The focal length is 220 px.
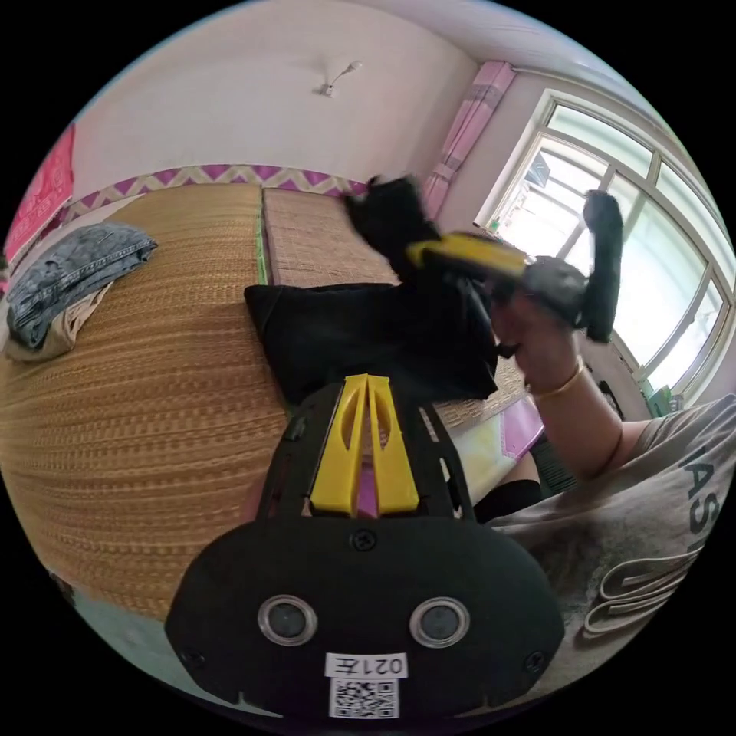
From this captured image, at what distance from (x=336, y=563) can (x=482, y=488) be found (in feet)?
1.641

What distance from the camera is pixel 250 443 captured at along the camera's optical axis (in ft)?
0.968

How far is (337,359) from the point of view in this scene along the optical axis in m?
0.414

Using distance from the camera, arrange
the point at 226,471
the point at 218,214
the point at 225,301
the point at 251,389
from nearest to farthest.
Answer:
the point at 226,471
the point at 251,389
the point at 225,301
the point at 218,214

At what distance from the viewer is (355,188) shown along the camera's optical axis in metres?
2.281

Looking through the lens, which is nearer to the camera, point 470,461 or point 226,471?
point 226,471

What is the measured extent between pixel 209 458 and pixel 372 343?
0.388 metres

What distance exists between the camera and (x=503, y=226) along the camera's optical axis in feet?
6.499

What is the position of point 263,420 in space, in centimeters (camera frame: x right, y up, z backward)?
(-17.8, -7.4, -32.7)

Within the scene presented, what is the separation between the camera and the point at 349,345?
0.452 m

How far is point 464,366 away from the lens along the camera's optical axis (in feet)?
1.868

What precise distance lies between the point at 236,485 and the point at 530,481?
42.25 inches

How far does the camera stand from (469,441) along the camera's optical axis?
0.478 m

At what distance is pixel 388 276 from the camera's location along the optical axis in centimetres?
89.6

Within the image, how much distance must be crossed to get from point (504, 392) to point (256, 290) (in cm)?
80.1

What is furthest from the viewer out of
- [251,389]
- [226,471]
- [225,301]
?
[225,301]

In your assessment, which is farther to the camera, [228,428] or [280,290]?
[280,290]

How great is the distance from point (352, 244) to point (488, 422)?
1.090 m

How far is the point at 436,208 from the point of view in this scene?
2.423 m

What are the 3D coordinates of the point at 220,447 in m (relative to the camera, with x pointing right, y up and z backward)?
(-0.228, -0.109, -0.270)

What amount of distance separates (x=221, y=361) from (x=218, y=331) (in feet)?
0.292

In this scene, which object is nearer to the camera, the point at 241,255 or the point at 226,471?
the point at 226,471

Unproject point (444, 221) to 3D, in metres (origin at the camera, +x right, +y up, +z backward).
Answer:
(1.019, 2.124, -2.450)
